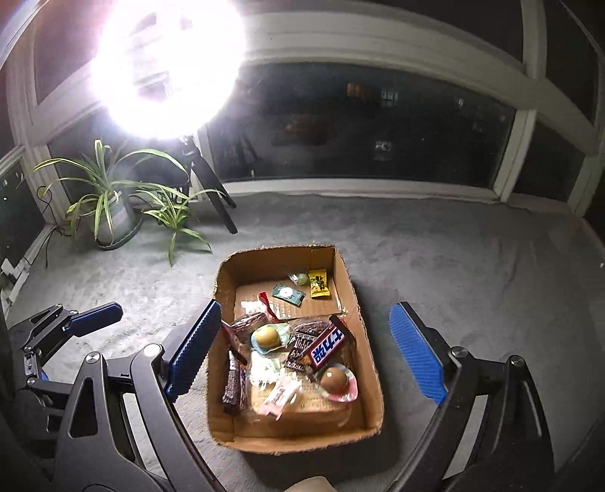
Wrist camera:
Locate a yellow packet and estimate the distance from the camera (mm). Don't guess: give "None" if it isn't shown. (318, 284), 345mm
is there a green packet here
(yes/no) yes
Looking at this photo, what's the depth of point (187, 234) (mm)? 457
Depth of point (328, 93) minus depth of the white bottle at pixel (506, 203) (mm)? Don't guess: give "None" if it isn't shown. None
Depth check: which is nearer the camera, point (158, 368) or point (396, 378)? point (158, 368)
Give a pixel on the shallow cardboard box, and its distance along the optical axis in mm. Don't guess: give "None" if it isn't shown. (347, 295), 294mm
